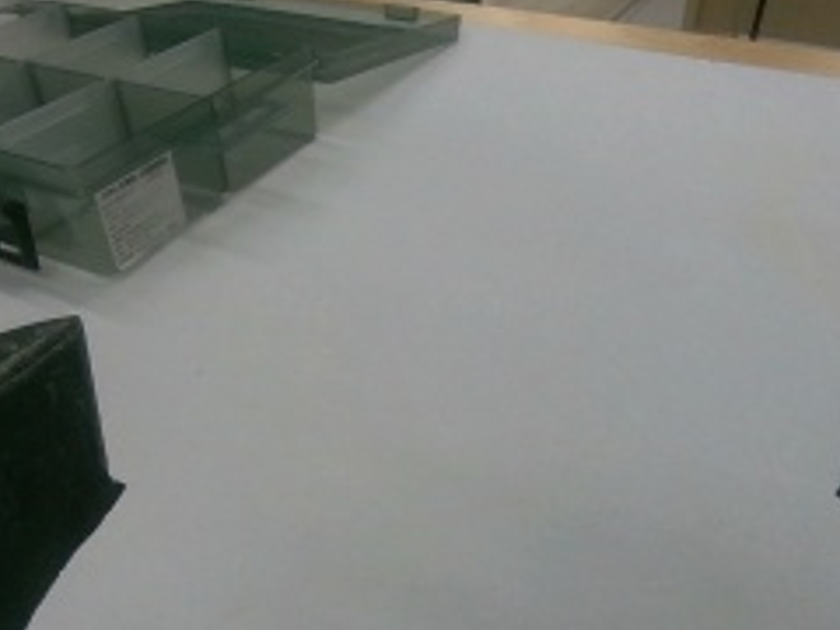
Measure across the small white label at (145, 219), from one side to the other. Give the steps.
Physical span ≈ 2.7 cm
Opposite edges: (130, 172), (154, 245)
Apparent span = √((154 - 130)² + (245 - 172)²) = 77 px
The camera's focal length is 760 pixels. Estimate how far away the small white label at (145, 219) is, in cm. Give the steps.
Depth = focal length × physical span / apparent span = 760 × 2.7 / 77 = 26.6 cm
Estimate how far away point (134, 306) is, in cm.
24.7
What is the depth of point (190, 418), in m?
0.207
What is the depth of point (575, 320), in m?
0.233
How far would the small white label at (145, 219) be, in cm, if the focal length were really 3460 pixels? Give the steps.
Depth = focal length × physical span / apparent span = 3460 × 2.7 / 77 = 121.3 cm
